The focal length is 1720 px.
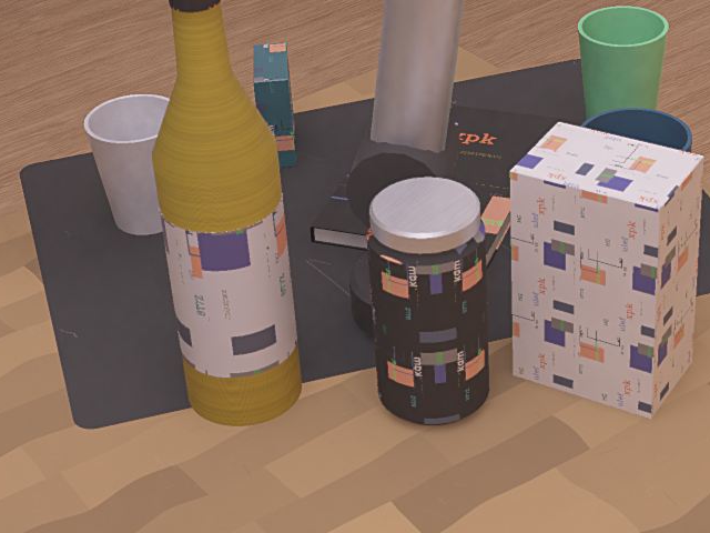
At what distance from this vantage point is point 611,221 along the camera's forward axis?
1025 millimetres

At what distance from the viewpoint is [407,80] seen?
1.070 m

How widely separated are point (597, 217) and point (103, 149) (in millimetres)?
406

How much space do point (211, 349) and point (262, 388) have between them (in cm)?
4.5

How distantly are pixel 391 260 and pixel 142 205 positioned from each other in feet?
1.044

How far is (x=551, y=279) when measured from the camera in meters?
1.074

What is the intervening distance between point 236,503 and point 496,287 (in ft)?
0.903

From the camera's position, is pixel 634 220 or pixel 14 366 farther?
pixel 14 366

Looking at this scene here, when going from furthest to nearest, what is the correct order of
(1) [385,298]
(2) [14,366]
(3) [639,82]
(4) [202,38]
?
(3) [639,82] > (2) [14,366] > (1) [385,298] > (4) [202,38]

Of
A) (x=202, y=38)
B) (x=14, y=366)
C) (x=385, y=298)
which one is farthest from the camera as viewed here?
(x=14, y=366)

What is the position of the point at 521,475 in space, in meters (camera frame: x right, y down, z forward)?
(0.102, 0.128, 1.055)

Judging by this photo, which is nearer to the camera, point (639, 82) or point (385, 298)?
point (385, 298)

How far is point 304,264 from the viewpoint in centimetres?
126.0

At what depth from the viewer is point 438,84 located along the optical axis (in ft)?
3.529

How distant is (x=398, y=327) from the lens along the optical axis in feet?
3.464

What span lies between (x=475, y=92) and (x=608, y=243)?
445 mm

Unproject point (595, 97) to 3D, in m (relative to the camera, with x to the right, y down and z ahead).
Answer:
(0.183, -0.129, 1.312)

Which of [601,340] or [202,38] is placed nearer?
[202,38]

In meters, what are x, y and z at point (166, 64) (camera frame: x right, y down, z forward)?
(-0.324, -0.347, 2.959)

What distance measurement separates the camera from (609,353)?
108.0 cm

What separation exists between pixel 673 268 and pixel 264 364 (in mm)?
262

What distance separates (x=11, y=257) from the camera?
4.246 feet

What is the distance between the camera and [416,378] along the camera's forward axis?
1073 millimetres
